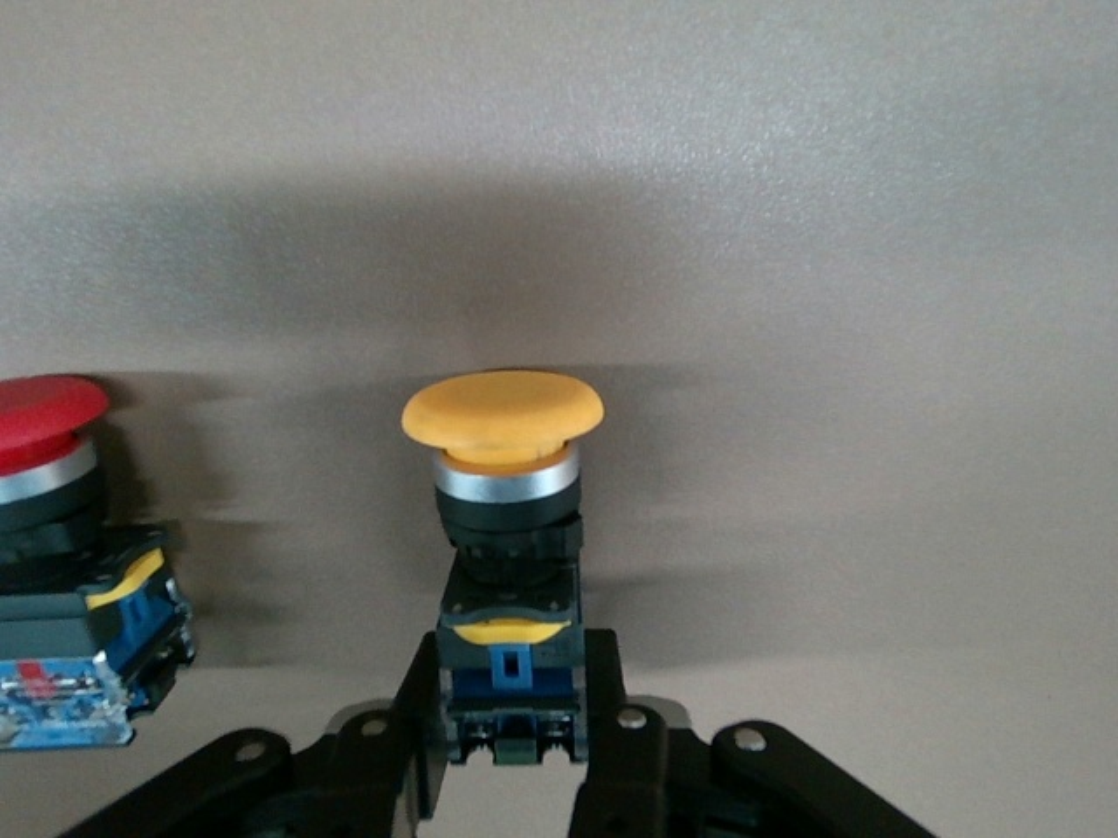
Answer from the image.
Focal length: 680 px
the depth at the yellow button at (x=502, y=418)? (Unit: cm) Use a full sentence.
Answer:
The yellow button at (x=502, y=418) lies at roughly 12.6 cm from the camera.
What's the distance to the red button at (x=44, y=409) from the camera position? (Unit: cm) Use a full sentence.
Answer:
Seen from the camera, the red button at (x=44, y=409) lies at a depth of 13.5 cm.
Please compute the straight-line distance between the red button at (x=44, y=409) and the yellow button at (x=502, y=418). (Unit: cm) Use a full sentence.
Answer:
From the red button at (x=44, y=409) to the yellow button at (x=502, y=418) it is 9.4 cm.
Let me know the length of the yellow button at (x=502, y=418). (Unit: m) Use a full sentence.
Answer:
A ruler laid along the yellow button at (x=502, y=418) would read about 0.039 m.
